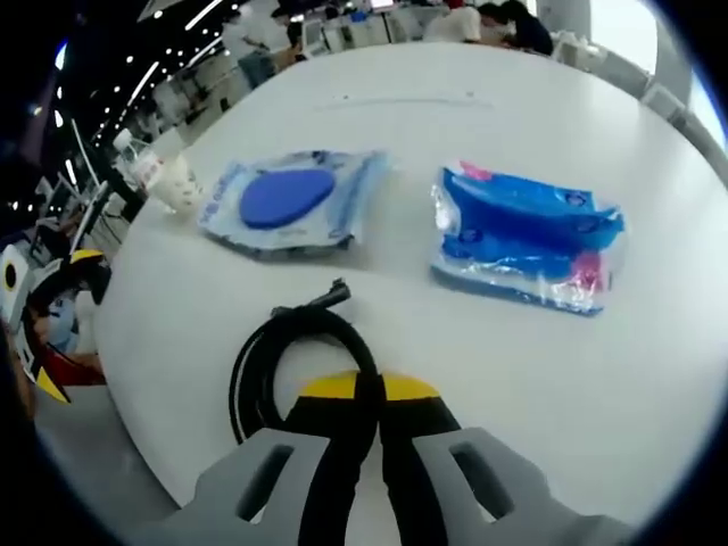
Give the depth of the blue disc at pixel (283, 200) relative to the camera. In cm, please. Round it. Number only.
20
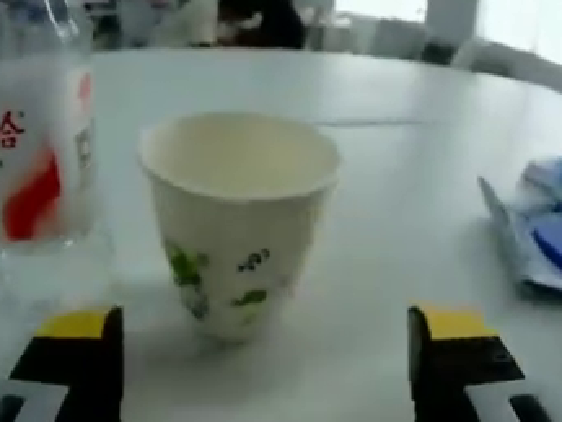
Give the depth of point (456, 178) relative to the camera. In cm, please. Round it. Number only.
30
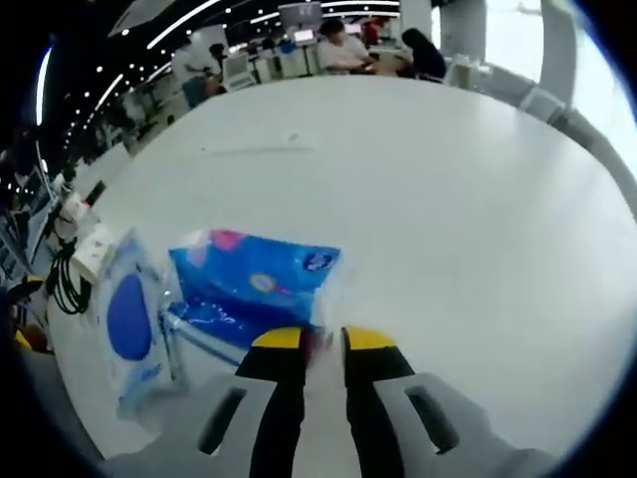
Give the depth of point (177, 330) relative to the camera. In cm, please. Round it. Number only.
13
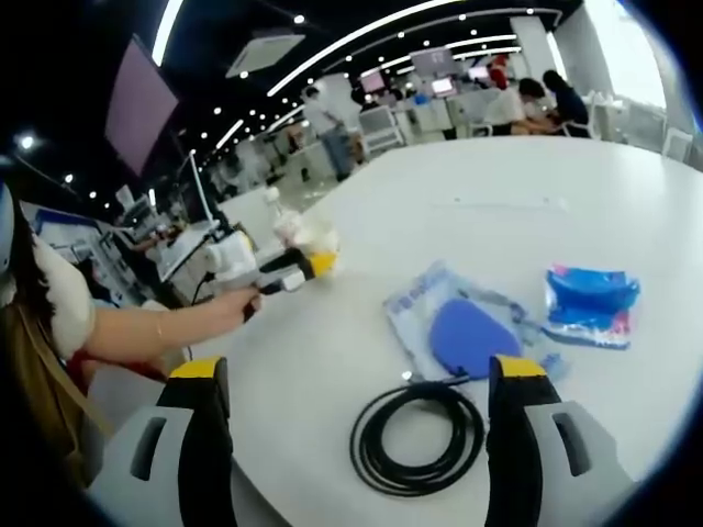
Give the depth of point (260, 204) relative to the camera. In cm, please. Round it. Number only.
198
